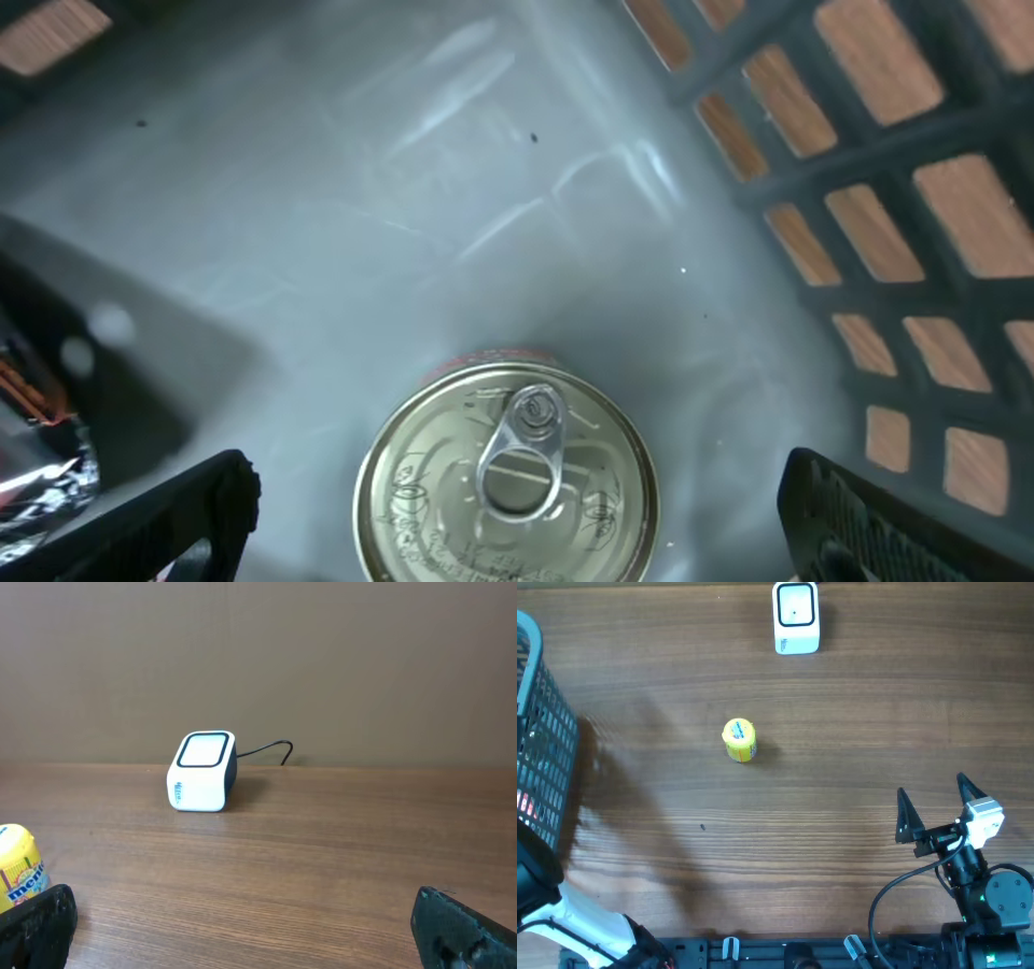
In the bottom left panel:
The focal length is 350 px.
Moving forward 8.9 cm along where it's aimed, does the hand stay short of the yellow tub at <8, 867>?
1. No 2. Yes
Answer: 2
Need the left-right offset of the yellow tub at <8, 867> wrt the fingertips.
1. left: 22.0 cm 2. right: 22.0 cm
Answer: 1
